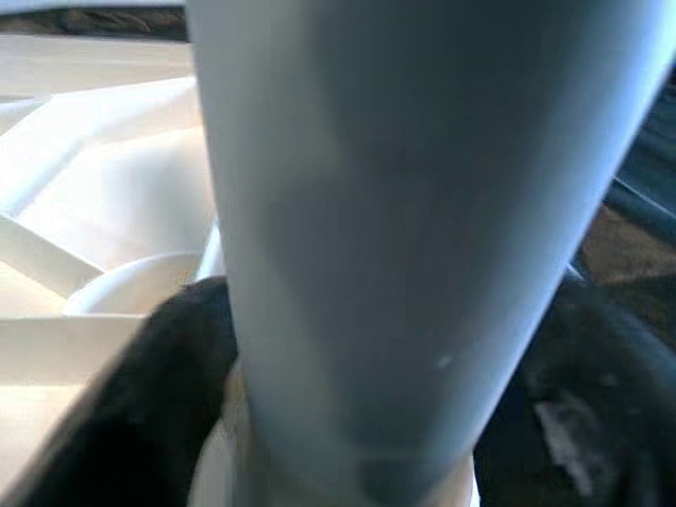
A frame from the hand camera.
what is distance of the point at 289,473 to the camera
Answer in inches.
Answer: The camera is 2.6in from the point at 289,473.
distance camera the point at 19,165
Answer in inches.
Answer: 8.4in or so.
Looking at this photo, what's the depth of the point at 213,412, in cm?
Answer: 6.8cm or so.
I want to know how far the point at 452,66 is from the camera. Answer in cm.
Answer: Roughly 3.8cm.
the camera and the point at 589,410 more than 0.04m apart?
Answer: yes
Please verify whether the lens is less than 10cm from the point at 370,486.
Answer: yes
